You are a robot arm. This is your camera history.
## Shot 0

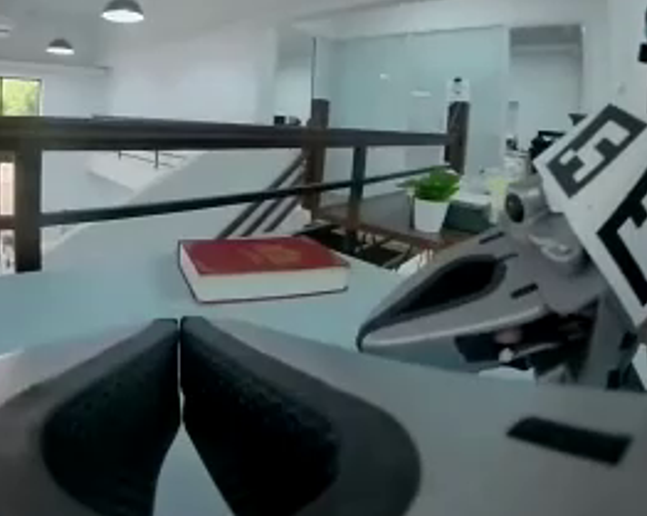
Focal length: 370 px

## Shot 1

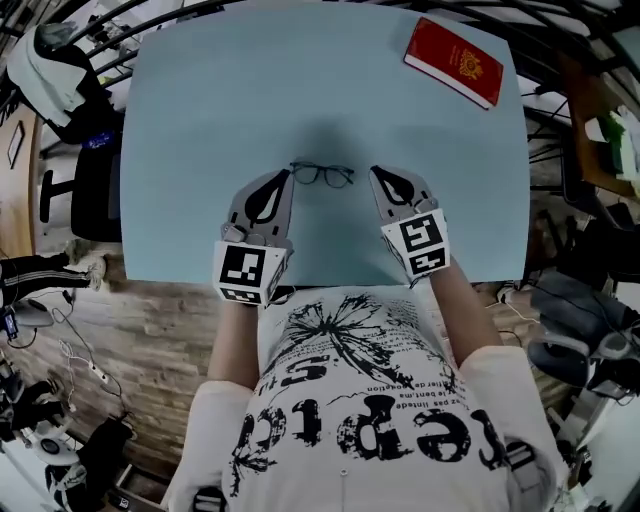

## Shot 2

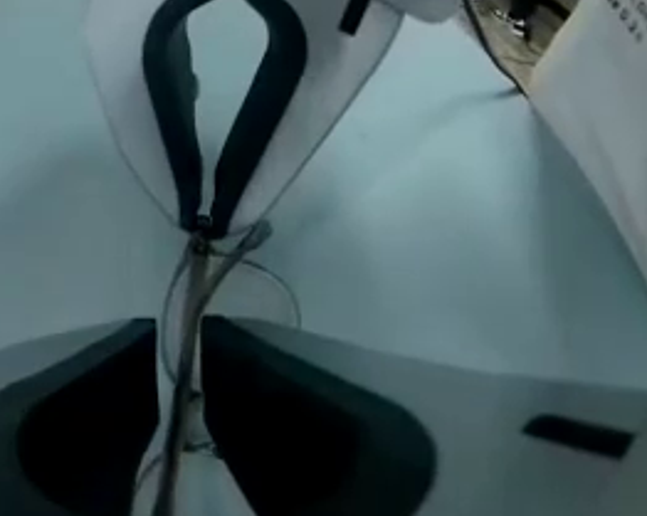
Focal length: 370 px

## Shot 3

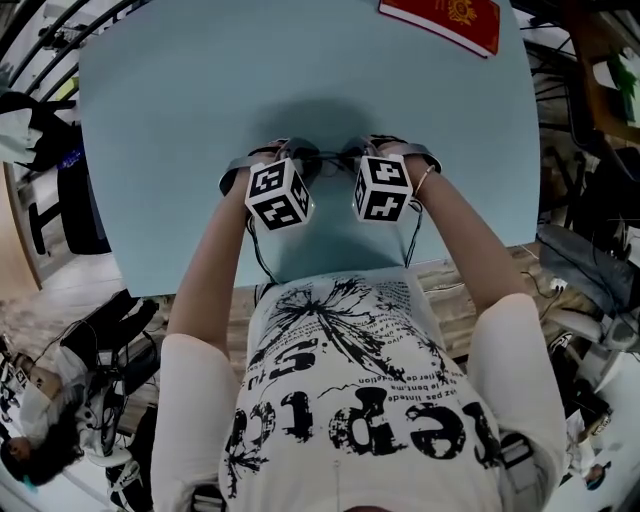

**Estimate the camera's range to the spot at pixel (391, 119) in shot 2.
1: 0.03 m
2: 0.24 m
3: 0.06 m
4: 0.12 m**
2

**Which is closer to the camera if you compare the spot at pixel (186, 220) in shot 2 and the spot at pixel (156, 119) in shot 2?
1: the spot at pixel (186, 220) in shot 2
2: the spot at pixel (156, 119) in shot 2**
2

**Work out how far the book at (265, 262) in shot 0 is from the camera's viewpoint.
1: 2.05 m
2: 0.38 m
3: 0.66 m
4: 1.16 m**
3

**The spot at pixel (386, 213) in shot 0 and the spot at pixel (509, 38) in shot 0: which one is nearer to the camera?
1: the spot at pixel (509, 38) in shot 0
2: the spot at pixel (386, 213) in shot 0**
2

